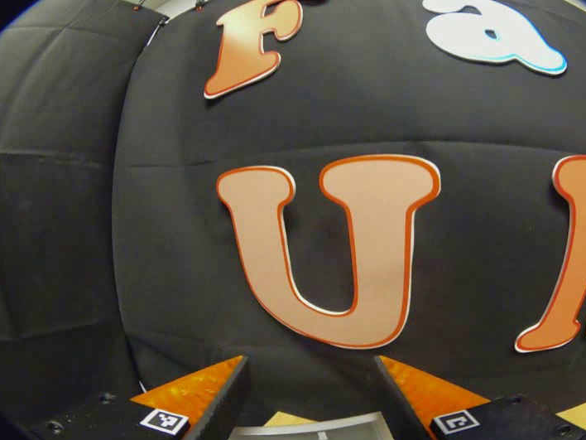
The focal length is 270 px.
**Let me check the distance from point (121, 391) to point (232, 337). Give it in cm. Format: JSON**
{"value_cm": 44.1}

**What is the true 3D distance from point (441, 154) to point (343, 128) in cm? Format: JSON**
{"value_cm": 12.8}

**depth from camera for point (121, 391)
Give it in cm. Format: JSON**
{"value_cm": 44.2}

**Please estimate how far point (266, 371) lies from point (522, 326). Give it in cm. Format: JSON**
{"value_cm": 43.2}

